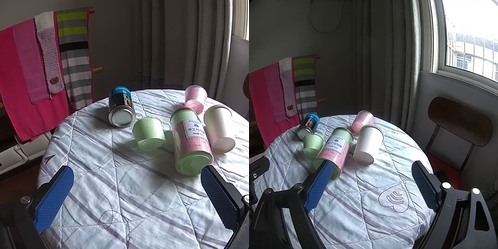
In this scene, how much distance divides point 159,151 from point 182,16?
0.927 metres

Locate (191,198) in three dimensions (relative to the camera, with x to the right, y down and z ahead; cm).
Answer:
(10.5, 11.9, 20.7)

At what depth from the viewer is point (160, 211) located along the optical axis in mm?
200

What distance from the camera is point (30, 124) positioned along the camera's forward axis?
0.949 meters

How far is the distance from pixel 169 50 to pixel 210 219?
107.1 centimetres

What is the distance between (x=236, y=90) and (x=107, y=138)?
2.683ft

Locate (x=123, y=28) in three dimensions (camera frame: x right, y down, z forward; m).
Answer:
(-0.022, -0.897, 1.245)

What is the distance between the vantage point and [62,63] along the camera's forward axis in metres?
0.902

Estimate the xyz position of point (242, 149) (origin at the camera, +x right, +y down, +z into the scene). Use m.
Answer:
(0.264, 0.058, 0.267)

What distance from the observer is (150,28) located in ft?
3.326

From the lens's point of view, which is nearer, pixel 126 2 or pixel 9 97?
pixel 9 97

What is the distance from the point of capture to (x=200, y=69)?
0.793m

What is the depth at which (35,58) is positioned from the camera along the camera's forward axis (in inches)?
31.27

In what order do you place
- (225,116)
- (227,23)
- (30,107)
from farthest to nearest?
(30,107), (227,23), (225,116)

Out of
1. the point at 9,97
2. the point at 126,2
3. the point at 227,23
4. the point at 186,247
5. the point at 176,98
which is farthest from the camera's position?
the point at 126,2

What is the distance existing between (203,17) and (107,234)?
0.967m

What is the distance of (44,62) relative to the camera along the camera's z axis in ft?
2.735

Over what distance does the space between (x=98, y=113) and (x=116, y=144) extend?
138mm

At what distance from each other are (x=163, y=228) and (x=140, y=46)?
1348mm

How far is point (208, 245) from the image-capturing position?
0.454ft

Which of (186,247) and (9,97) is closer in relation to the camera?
(186,247)

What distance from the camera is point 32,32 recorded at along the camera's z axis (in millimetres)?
705

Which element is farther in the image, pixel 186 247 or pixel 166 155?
pixel 166 155
